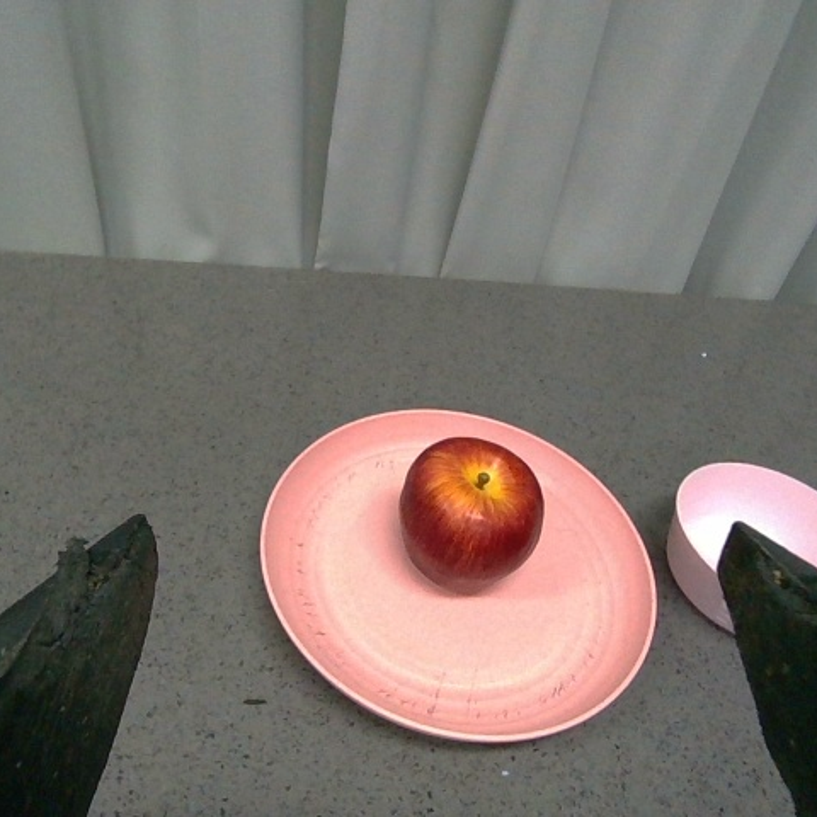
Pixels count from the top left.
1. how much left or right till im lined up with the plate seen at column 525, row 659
2.9 inches right.
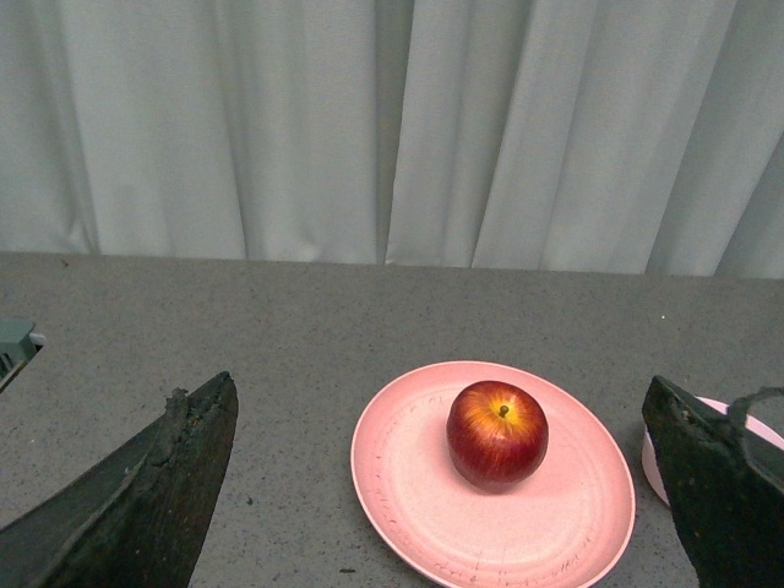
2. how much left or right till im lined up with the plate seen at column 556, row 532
4.5 inches right.
